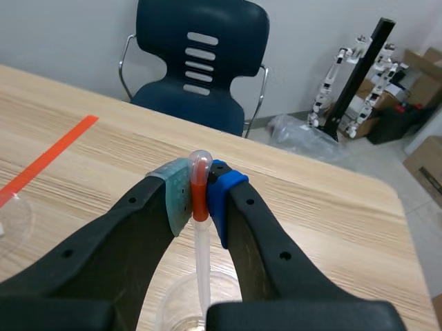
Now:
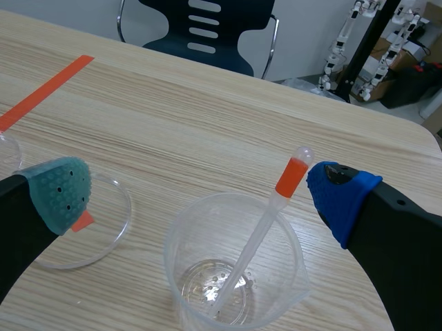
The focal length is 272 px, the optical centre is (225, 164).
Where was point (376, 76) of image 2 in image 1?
[360, 115]
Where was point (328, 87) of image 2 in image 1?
[316, 124]
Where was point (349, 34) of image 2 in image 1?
[335, 76]
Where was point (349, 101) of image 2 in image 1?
[337, 136]
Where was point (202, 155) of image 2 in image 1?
hidden
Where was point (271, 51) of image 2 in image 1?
[261, 97]
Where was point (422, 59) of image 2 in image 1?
[403, 100]
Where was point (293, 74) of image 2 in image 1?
[284, 110]
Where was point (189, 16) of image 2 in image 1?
[186, 62]
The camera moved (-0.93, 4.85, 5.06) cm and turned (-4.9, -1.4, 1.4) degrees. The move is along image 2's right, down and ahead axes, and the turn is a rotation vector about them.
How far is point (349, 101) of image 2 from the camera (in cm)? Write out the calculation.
Match in image 1: (337, 136)
Lens distortion: small
Corrected for the turn = (337, 136) rotated by (4.9, 1.4, -1.4) degrees = (345, 109)
Disparity in y = 109 - 101 = 8 px, too small to triangulate
Estimated depth ≈ 167.3 cm
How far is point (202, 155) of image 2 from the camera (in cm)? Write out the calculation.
Match in image 1: hidden, so can't triangulate
Estimated depth ≈ 31.0 cm
